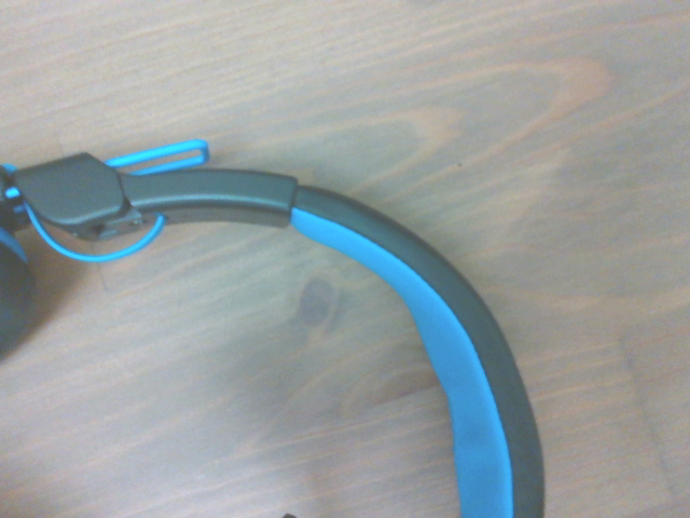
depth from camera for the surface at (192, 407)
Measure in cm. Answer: about 16.4 cm
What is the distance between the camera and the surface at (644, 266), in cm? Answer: about 16.6 cm
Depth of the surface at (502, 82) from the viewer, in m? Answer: about 0.168 m
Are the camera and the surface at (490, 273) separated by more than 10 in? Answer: no
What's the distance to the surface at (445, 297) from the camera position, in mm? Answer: about 138 mm
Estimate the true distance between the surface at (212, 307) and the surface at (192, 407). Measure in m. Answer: about 0.025 m
